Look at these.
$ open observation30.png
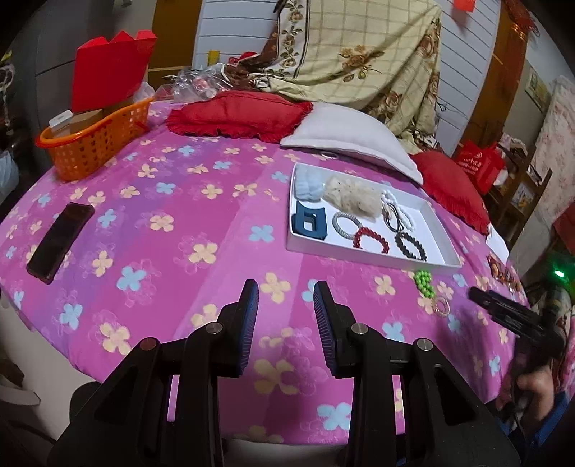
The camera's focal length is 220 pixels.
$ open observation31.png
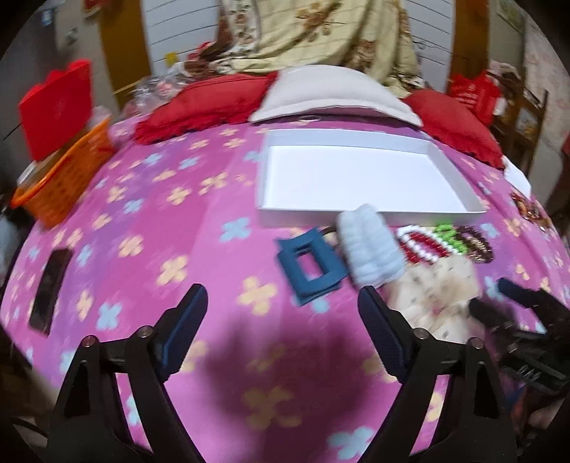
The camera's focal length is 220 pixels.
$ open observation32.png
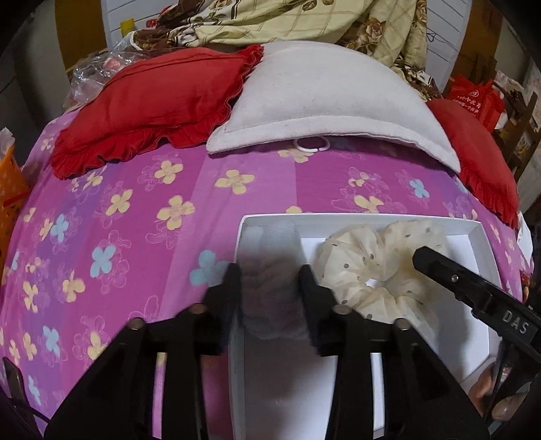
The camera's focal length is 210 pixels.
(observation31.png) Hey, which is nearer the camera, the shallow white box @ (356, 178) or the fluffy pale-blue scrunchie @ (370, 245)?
Of the shallow white box @ (356, 178) and the fluffy pale-blue scrunchie @ (370, 245), nearest the camera position is the fluffy pale-blue scrunchie.

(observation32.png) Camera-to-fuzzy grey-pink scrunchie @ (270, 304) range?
As far as I can tell, the fuzzy grey-pink scrunchie @ (270, 304) is 12.3 cm from the camera.

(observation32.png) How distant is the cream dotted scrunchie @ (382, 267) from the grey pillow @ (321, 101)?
The distance from the grey pillow @ (321, 101) to the cream dotted scrunchie @ (382, 267) is 19.8 cm.

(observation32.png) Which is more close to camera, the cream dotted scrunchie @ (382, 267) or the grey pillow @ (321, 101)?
In the depth comparison of the cream dotted scrunchie @ (382, 267) and the grey pillow @ (321, 101), the closer one is the cream dotted scrunchie.

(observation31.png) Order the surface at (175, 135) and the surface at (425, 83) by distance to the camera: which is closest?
Of the surface at (425, 83) and the surface at (175, 135), the one nearer the lens is the surface at (175, 135).

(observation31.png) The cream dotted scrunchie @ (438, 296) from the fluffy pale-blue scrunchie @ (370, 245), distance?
From the cream dotted scrunchie @ (438, 296) to the fluffy pale-blue scrunchie @ (370, 245) it is 9.1 cm.

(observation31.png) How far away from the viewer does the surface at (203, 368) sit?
From where the picture was taken, the surface at (203, 368) is about 15.8 cm away.

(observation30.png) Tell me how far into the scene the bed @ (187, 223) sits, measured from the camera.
The bed @ (187, 223) sits 30.5 cm from the camera.

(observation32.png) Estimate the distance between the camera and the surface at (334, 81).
The surface at (334, 81) appears at a camera distance of 21.8 cm.

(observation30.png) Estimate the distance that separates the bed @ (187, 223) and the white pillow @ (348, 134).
Taking depth into account, the bed @ (187, 223) and the white pillow @ (348, 134) are 46.2 cm apart.

